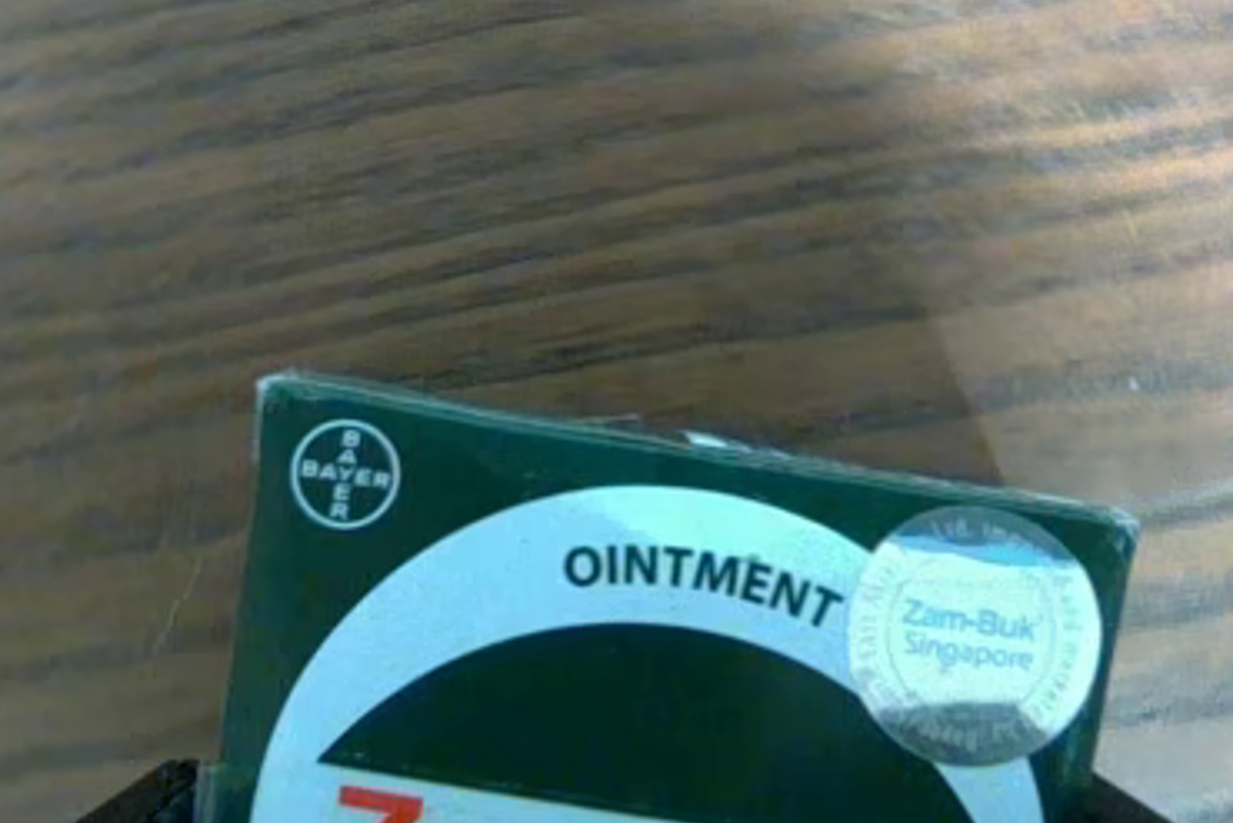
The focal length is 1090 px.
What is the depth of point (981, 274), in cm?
10.1
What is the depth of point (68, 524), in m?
0.103
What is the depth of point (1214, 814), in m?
0.101
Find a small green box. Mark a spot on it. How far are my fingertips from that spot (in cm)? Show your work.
Where the fingertips would meet: at (581, 812), depth ≈ 9.5 cm
Small green box: at (668, 688), depth ≈ 7.3 cm
Forward = object depth − fingertip depth = 7.3 − 9.5 = -2.2 cm
Right of the fingertips ≈ 0.6 cm
Down from the fingertips ≈ -1.6 cm
Distance = √(forward² + right² + down²) = √((-2.2)² + 0.6² + (-1.6)²) = 2.8 cm
